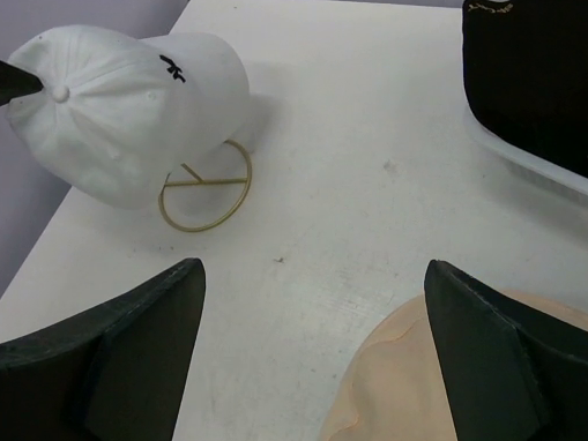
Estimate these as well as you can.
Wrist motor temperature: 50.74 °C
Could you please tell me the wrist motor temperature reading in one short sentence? The wrist motor temperature is 50.74 °C.
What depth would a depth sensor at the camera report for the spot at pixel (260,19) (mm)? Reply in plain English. As far as I can tell, the spot at pixel (260,19) is 741 mm from the camera.
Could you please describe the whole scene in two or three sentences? A white cap sits above a gold wire base on a pale tabletop. A black item with a white edge below it is at the upper right, and a smooth beige item is at the lower right. Two dark gripper fingers reach in from the bottom of the view.
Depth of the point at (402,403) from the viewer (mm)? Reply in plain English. The point at (402,403) lies at roughly 209 mm from the camera.
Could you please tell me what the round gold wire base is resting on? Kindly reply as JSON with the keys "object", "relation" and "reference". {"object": "round gold wire base", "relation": "on", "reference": "white tabletop"}
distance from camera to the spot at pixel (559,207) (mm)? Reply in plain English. Relative to the camera, the spot at pixel (559,207) sits at a depth of 452 mm.
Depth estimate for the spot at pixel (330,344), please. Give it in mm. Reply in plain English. Looking through the camera, the spot at pixel (330,344) is about 481 mm away.
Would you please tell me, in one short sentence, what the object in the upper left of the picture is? It is a white baseball cap with a small dark emblem.
